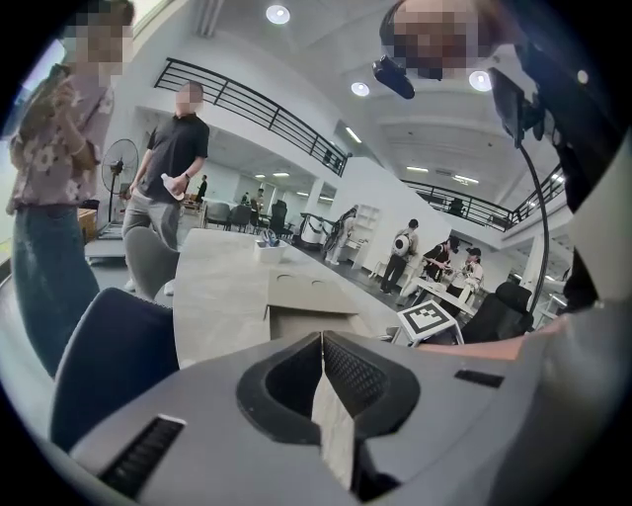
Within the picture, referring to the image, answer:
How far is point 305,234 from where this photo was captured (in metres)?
4.439

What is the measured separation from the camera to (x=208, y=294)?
1.034 ft

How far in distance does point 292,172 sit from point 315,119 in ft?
6.620

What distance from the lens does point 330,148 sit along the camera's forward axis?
4.819 m

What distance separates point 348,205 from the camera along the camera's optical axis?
4818 mm

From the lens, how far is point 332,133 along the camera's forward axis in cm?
442.6

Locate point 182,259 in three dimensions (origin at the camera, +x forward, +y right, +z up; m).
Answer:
(0.395, -0.464, -0.013)

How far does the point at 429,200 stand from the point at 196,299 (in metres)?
6.466

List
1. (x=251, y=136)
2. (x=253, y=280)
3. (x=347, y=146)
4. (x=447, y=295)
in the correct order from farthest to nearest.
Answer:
(x=347, y=146) → (x=251, y=136) → (x=447, y=295) → (x=253, y=280)

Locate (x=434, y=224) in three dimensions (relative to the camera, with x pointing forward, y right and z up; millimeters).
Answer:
(3182, 2901, 780)

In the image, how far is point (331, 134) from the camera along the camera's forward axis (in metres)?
4.423

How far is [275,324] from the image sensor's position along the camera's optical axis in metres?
0.300

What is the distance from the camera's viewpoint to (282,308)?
0.357 metres

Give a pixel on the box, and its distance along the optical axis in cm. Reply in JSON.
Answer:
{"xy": [306, 302], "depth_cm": 35.1}

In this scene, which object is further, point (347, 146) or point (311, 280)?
point (347, 146)

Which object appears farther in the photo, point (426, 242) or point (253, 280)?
point (426, 242)

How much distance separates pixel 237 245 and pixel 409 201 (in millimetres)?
4248

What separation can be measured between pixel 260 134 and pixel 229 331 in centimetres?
434.8
